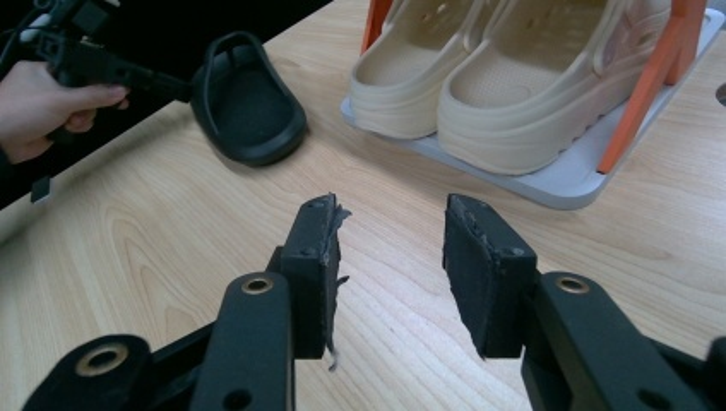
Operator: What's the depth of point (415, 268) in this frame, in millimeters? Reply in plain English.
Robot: The estimated depth of point (415, 268) from the camera is 240 millimeters.
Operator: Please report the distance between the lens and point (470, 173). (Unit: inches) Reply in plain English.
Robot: The camera is separated from point (470, 173) by 11.1 inches.
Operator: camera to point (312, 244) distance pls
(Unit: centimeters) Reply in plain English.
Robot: From the viewpoint of this photo, point (312, 244) is 7.8 centimeters away.
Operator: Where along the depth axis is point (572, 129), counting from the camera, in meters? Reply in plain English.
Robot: The depth of point (572, 129) is 0.245 meters.
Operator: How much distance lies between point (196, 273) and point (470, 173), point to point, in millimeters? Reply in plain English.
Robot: Point (196, 273) and point (470, 173) sit about 224 millimeters from each other.
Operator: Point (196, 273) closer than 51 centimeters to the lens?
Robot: Yes
